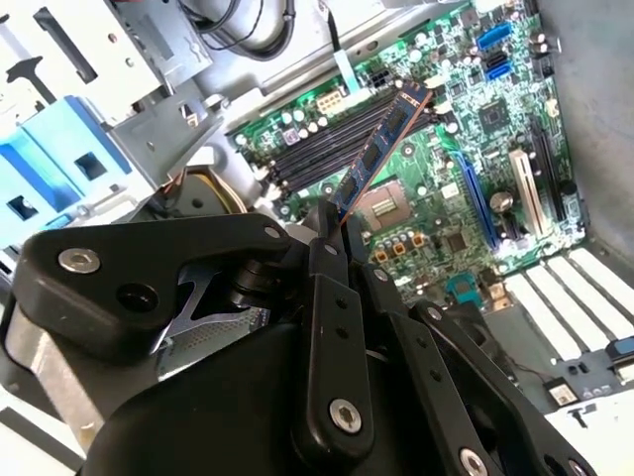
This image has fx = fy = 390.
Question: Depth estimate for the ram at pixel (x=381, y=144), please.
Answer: Around 145 mm

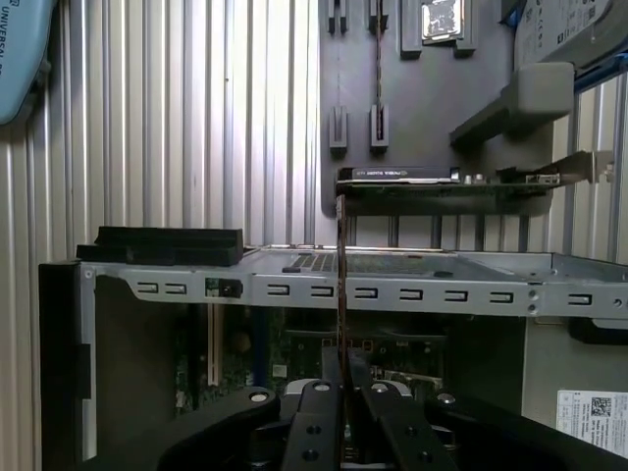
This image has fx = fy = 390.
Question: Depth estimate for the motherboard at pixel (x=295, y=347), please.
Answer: Around 358 mm

